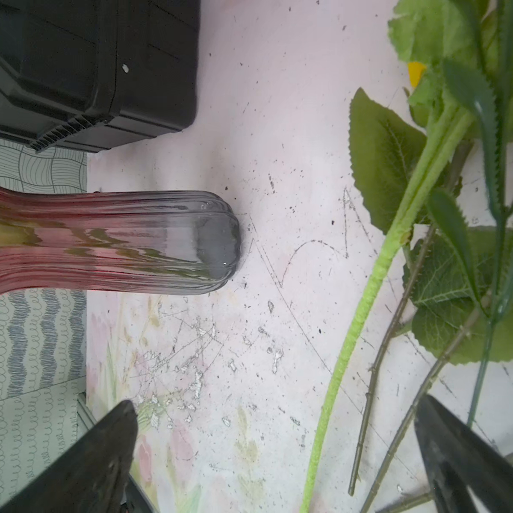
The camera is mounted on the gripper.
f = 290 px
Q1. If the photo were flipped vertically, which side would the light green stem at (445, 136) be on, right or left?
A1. right

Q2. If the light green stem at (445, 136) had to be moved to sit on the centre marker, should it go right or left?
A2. left

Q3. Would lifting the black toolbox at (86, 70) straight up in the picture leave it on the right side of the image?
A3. no

